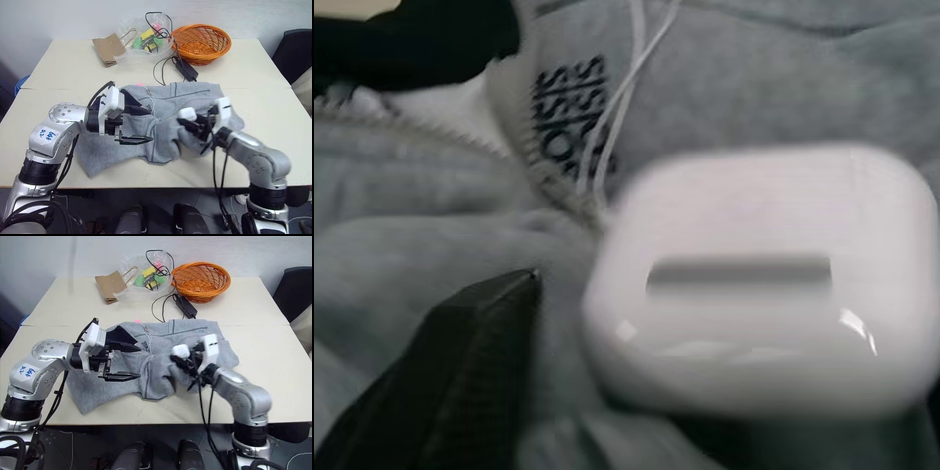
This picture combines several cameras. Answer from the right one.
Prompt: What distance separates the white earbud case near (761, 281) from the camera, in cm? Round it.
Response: Close to 8 centimetres.

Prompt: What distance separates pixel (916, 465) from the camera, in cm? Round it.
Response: Close to 8 centimetres.

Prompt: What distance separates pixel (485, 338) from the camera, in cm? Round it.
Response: Close to 8 centimetres.

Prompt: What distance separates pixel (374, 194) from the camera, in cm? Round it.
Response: Close to 14 centimetres.

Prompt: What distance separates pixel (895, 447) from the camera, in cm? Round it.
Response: Close to 9 centimetres.

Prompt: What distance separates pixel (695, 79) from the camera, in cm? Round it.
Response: Close to 19 centimetres.

